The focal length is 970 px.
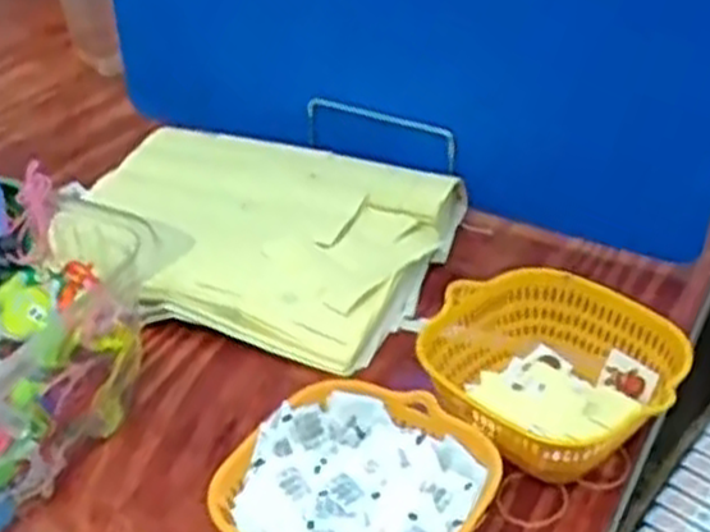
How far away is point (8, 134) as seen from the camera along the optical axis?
1021 mm

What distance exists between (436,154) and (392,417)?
1.077 ft

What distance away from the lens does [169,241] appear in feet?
2.023

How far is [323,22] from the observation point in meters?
0.807

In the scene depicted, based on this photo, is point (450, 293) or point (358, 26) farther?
point (358, 26)

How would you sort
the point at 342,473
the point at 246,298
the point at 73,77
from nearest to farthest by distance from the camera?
the point at 342,473 < the point at 246,298 < the point at 73,77

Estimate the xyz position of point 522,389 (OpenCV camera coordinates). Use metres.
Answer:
(0.112, 0.083, 0.653)

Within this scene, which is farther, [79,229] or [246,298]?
[246,298]

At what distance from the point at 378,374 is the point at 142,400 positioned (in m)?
0.170

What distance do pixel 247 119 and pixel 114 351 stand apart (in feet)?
1.337

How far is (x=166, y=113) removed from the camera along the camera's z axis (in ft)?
3.386

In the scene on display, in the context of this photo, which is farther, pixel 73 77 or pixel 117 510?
pixel 73 77

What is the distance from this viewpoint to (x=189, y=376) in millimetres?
692

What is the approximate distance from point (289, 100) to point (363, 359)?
319mm

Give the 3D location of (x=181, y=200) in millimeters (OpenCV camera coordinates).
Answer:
(-145, -55, 807)

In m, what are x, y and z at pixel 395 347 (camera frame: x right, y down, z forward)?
(0.031, 0.061, 0.731)

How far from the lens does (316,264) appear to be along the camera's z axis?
0.748m

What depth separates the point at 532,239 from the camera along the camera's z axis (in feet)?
2.705

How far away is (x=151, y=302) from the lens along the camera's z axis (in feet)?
2.404

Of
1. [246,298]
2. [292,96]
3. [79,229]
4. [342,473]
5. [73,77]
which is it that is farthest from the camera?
[73,77]

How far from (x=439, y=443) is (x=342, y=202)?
0.951 ft

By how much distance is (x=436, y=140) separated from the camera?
83.4 centimetres

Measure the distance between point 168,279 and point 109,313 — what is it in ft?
0.352
